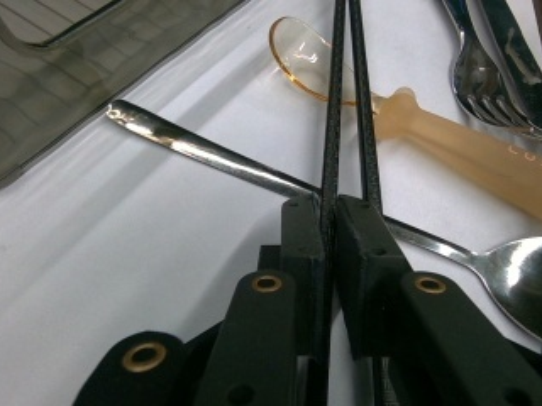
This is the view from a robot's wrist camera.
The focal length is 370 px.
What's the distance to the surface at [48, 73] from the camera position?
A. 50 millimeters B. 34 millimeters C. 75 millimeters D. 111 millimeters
D.
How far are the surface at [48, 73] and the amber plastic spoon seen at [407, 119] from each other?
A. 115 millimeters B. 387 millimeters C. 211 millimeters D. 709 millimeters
A.
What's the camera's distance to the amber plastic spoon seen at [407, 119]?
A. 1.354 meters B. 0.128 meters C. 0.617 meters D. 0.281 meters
B.
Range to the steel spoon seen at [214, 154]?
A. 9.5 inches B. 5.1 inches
B.
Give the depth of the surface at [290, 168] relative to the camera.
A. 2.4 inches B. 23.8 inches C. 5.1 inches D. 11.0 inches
C.
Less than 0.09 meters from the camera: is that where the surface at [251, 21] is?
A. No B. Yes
A.
